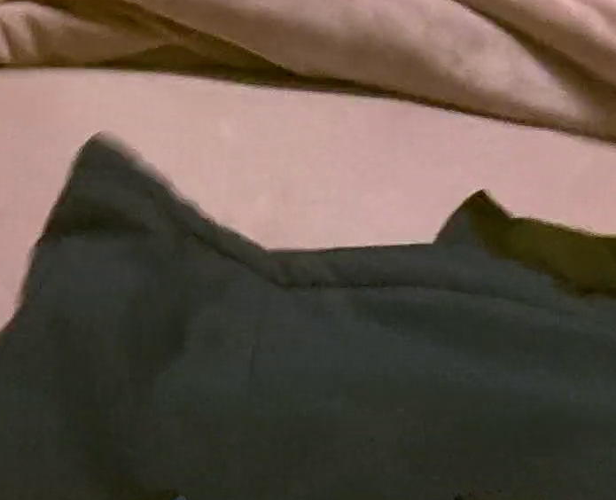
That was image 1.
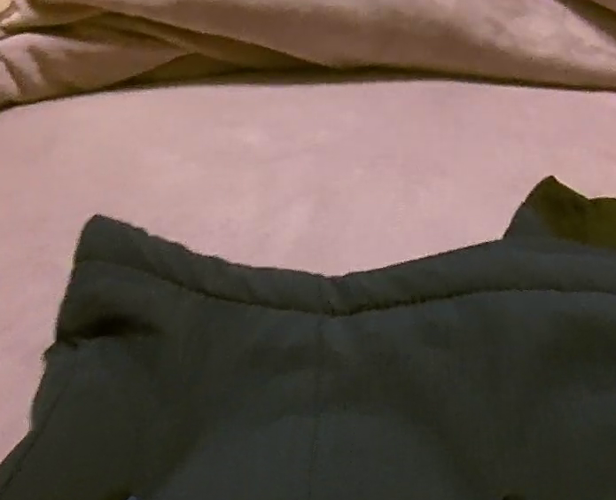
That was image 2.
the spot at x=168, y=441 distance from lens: 6.6 inches
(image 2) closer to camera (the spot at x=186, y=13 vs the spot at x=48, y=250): the spot at x=48, y=250
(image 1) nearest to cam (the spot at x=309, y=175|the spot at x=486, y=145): the spot at x=309, y=175
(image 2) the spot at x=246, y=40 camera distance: 22.1 inches
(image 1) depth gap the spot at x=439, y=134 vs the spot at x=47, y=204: 7.1 inches
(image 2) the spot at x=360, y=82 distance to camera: 22.0 inches
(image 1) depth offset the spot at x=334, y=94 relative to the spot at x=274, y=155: 5.2 inches
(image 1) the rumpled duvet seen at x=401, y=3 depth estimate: 23.8 inches
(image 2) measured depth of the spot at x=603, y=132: 18.3 inches
